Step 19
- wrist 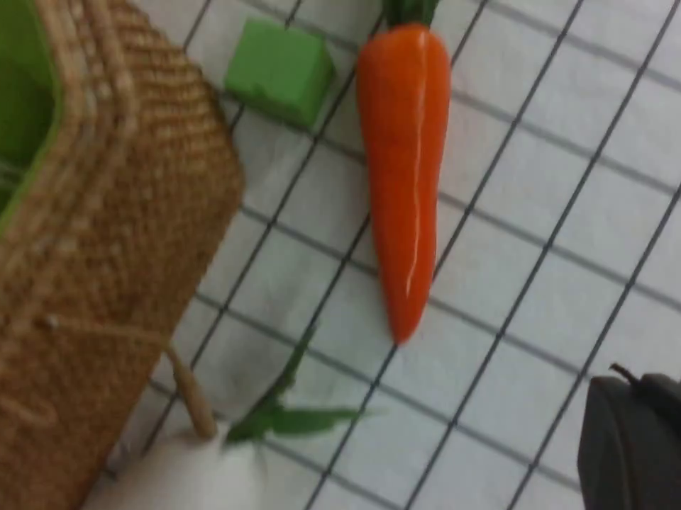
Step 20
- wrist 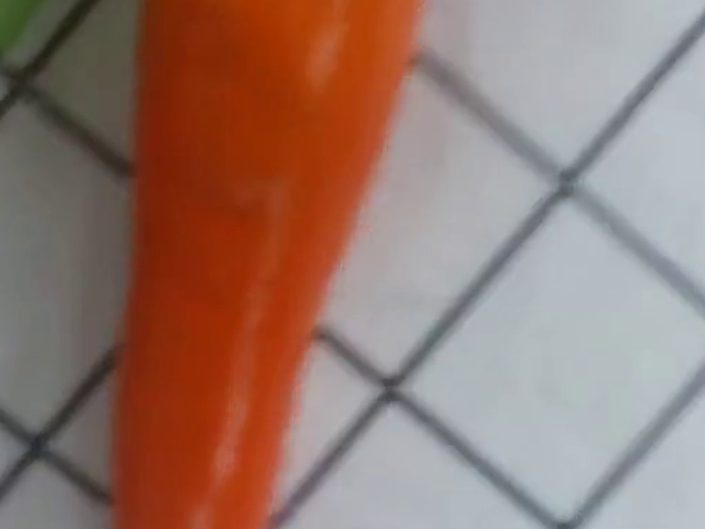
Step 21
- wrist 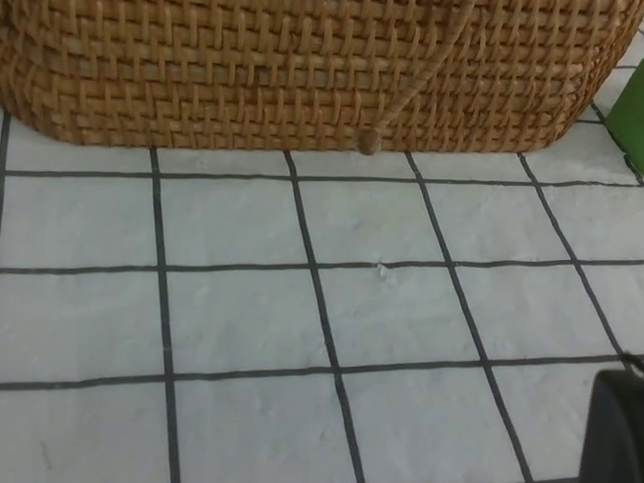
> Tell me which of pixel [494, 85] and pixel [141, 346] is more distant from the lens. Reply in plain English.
Pixel [494, 85], by depth.
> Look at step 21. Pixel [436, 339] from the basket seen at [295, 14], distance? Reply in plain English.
It comes to 11.6 cm.
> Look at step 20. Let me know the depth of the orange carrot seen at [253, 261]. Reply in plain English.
I'd say 19.4 cm.
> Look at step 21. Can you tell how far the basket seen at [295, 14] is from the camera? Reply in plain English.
I'd estimate 27.2 cm.
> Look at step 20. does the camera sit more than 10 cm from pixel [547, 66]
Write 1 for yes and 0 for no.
1
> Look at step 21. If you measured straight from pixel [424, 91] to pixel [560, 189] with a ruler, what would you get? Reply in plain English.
I get 7.9 cm.
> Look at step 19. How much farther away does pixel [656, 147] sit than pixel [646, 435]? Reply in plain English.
20.5 cm, approximately.
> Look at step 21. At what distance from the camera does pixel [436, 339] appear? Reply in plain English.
Somewhere near 27.7 cm.
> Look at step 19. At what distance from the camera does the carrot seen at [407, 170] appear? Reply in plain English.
About 27.9 cm.
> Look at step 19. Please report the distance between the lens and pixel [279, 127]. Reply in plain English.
Maybe 32.4 cm.
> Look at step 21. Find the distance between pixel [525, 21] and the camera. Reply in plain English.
Pixel [525, 21] sits about 29.2 cm away.
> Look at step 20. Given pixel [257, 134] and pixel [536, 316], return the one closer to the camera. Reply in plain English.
Pixel [257, 134] is nearer.
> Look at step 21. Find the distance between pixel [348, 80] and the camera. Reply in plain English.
It's roughly 29.6 cm from the lens.
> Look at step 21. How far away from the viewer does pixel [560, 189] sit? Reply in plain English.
That's 34.7 cm.
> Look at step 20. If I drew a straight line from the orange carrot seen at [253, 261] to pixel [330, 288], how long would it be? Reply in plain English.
About 3.3 cm.
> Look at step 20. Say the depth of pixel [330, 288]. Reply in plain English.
I'd say 22.5 cm.
